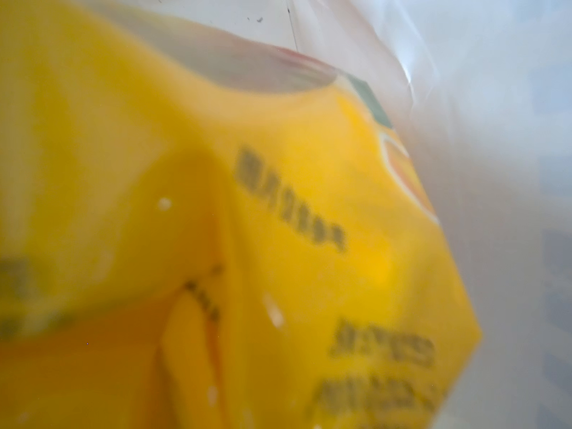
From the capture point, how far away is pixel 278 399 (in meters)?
0.061

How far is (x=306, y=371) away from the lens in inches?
1.91

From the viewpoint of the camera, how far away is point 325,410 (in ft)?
0.198

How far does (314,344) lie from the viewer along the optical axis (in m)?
0.051

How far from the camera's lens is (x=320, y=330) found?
52 millimetres

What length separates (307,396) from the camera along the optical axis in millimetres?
48
